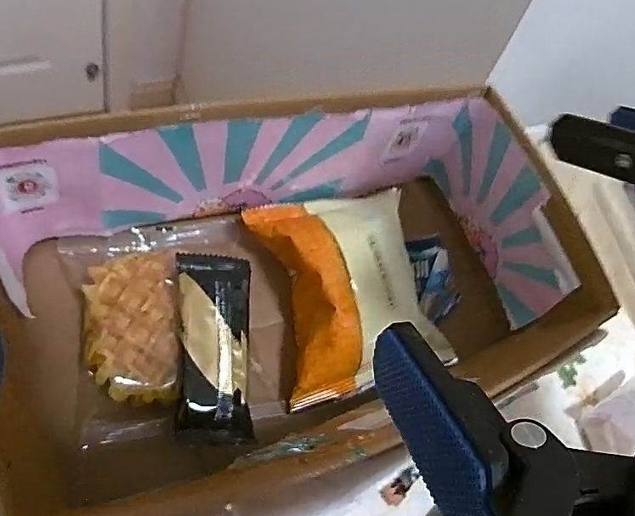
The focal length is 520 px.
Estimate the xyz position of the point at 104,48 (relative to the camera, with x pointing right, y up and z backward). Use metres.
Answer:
(-0.485, 0.490, -1.073)

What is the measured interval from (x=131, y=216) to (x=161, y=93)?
44.82 inches

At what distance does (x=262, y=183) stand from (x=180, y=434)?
0.15 meters

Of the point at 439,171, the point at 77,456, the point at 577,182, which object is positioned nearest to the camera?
the point at 77,456

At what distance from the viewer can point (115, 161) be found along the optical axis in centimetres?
23.3

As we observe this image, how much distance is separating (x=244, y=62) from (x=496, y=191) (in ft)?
2.10

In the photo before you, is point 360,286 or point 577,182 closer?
point 360,286

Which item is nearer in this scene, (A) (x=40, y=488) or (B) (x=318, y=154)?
(A) (x=40, y=488)

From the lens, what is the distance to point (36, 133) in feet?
0.65

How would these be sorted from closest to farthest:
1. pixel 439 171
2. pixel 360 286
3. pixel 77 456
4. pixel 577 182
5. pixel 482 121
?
pixel 77 456, pixel 360 286, pixel 482 121, pixel 439 171, pixel 577 182

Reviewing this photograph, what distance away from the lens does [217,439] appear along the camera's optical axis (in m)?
0.24

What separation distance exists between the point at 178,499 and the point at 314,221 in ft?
0.57

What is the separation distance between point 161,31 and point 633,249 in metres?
1.09

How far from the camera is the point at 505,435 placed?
8.2 cm

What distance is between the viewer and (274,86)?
2.492 ft

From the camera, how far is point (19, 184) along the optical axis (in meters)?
0.22

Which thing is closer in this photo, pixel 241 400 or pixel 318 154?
pixel 241 400

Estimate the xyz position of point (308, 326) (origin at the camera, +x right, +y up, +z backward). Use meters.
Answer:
(-0.004, -0.037, -0.285)

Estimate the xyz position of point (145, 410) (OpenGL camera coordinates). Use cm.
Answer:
(-8.2, -7.8, -24.5)

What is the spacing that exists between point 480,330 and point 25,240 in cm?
29.0

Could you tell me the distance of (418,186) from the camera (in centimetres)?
38.2

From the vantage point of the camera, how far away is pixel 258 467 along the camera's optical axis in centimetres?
19.1

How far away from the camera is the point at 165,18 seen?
1.08 metres
